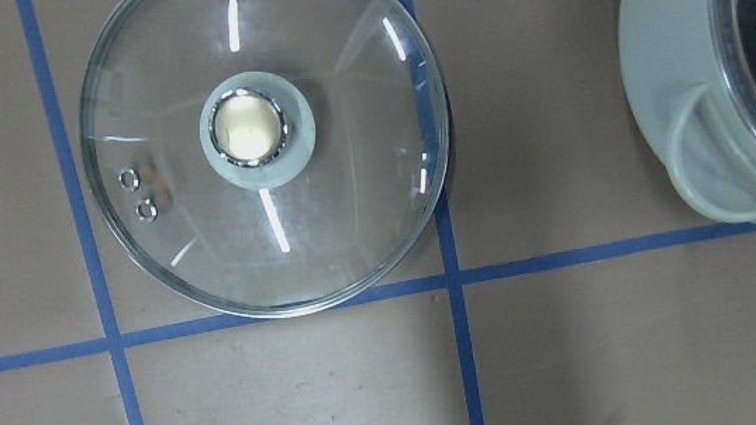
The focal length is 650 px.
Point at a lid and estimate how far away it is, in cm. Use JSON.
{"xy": [266, 110], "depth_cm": 38.8}
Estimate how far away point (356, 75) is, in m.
0.423
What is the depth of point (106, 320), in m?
0.453
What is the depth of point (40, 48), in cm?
41.7
